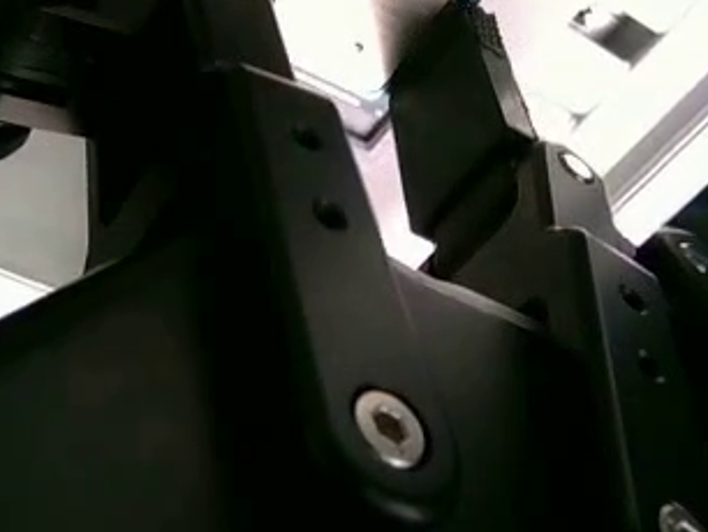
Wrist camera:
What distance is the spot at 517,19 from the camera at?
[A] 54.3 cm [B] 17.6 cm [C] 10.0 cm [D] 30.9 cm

[B] 17.6 cm

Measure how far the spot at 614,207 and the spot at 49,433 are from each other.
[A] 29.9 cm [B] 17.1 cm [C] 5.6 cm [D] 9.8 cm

[B] 17.1 cm

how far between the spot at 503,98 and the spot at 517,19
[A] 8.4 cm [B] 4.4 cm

[B] 4.4 cm

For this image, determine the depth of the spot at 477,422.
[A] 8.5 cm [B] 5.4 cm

[A] 8.5 cm

